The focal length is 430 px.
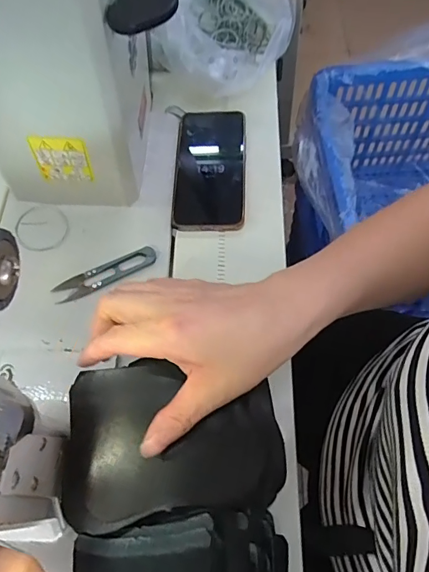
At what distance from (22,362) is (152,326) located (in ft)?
0.590

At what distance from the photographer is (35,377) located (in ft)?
1.249

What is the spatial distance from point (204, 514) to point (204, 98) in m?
0.425

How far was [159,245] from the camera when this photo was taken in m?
0.443

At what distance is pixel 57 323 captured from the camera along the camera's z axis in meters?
0.403

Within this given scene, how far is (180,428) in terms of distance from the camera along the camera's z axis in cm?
27.1

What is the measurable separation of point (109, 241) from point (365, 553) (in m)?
0.357

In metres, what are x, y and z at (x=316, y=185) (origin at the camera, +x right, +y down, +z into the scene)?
(0.164, -0.163, 0.695)

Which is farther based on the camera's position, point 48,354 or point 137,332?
point 48,354

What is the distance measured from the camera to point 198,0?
532 mm

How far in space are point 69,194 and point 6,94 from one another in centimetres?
12.4

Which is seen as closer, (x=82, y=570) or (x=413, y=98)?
(x=82, y=570)

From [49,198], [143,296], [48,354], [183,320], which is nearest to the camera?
[183,320]

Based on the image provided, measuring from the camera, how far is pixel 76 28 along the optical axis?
0.899 feet

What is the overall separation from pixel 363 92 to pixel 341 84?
0.058 meters

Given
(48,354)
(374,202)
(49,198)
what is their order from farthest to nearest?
(374,202) > (49,198) > (48,354)

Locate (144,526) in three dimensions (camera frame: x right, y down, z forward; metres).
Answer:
(-0.043, 0.149, 0.279)

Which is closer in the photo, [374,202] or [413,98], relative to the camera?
[413,98]

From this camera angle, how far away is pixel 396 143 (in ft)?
3.115

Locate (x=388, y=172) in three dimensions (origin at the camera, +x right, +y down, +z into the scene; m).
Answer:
(0.415, -0.273, 1.025)

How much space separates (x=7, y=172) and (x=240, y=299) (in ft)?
0.912

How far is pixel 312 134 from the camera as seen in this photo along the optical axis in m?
0.708

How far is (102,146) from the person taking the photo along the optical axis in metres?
0.376
